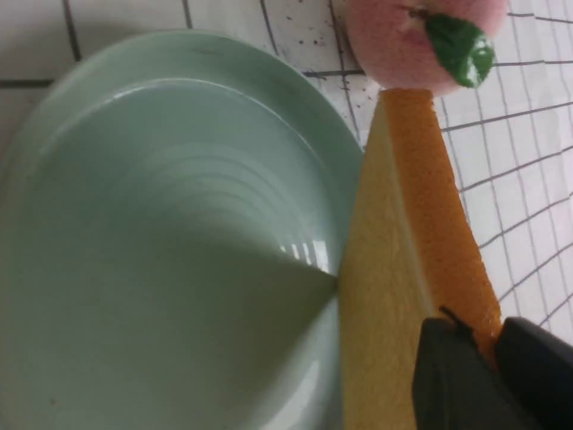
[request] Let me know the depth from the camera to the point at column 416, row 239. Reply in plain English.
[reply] The image puts the point at column 416, row 239 at a depth of 0.124 m.
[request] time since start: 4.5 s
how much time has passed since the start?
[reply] 4.5 seconds
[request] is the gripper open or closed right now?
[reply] it looks closed on the tan and orange-brown object.
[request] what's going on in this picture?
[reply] a dark gripper is at a tan and orange-brown wedge-shaped object over a pale green plate, with a pinkish round thing with a green leaf-like part nearby.
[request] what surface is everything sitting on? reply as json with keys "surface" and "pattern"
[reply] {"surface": "white tabletop or cloth", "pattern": "dark grid lines"}
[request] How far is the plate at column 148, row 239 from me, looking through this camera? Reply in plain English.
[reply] The camera depth at the plate at column 148, row 239 is 0.183 m.
